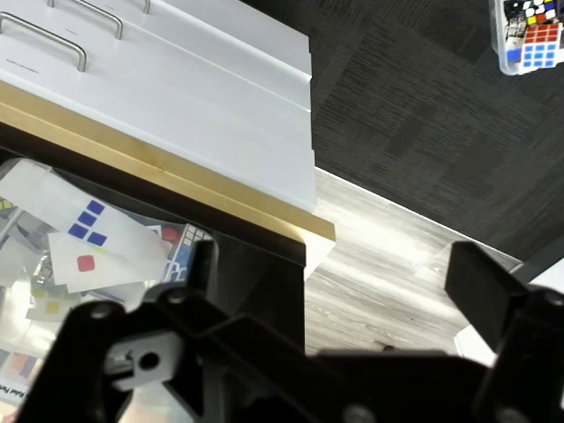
Tell me the distance between the surface at (27, 262) and the surface at (469, 239). Roughly is fine. -> 1.62 m
distance camera the surface at (469, 239)
Roughly is fine. -> 1.69 m
Please compute the straight-line distance between the surface at (285, 114) and the surface at (78, 180). Roughly is fine. -> 0.38 m
What's the camera's distance to the surface at (78, 180)? Roughly is fine. -> 0.43 m
Report the depth value at the surface at (106, 87). Roughly is fine. -> 0.53 m
Please determine how far apart the surface at (106, 87) and the surface at (478, 277) are. Roughly is fine. -> 0.51 m
